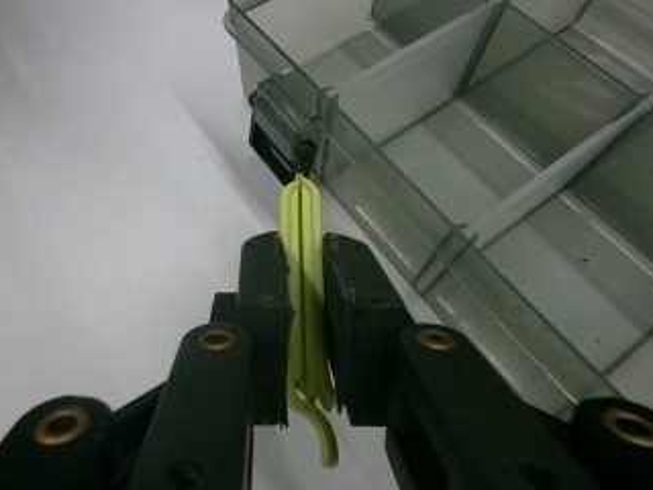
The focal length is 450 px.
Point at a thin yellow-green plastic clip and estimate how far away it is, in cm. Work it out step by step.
Location: (298, 211)
Edge pixels: (300, 174), (312, 425)
Span in the image = sqrt((312 - 300)^2 + (425 - 174)^2) = 251 px
Real span ≈ 5.0 cm
Depth = focal length * real span / span in the image = 450 * 5.0 / 251 = 9.0 cm
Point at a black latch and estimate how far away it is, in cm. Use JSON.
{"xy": [278, 143], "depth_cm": 12.9}
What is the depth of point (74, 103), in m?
0.171
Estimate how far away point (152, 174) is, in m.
0.155
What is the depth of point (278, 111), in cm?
12.3
